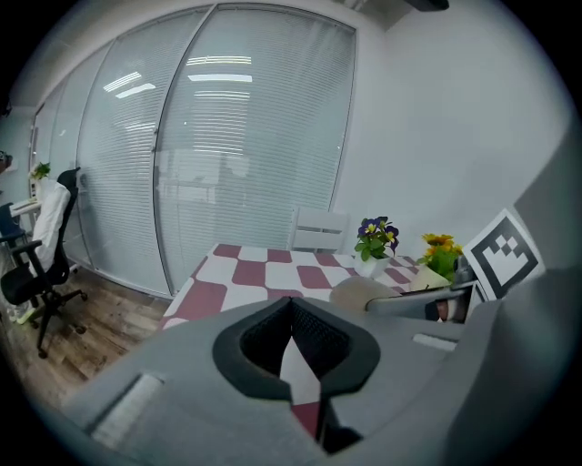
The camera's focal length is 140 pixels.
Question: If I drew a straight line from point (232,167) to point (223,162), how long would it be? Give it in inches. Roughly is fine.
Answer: 2 in.

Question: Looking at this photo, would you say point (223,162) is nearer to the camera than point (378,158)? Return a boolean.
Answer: True

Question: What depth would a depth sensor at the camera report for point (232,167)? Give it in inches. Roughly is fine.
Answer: 26 in.

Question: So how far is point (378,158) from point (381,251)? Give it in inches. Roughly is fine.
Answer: 31 in.

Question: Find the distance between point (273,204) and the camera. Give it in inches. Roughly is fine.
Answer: 30 in.

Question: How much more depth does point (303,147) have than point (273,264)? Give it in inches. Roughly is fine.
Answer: 14 in.

